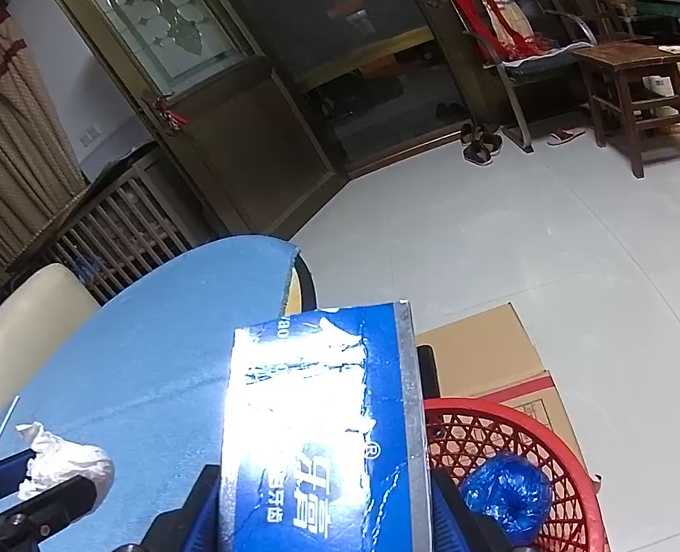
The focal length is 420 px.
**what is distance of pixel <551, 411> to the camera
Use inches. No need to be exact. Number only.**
16

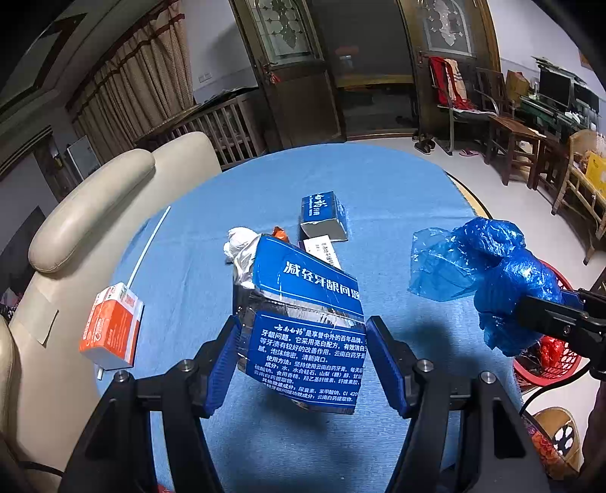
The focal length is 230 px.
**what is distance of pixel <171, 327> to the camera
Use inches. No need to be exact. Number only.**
12

